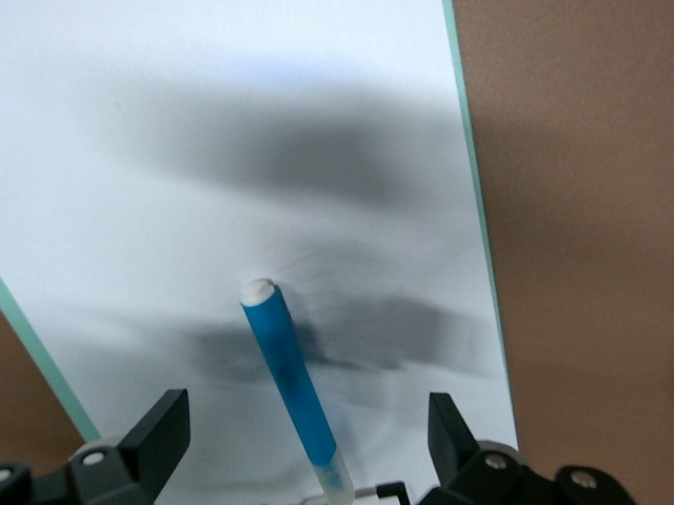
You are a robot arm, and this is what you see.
Q: What lateral offset do the fingertips have to make up to be aligned with the blue marker at (291, 384) in centimetres?
A: Left 1.1 cm.
Q: Along the approach vector, what's the offset from the TCP to the blue marker at (291, 384) in centimetres?
A: 2.3 cm.
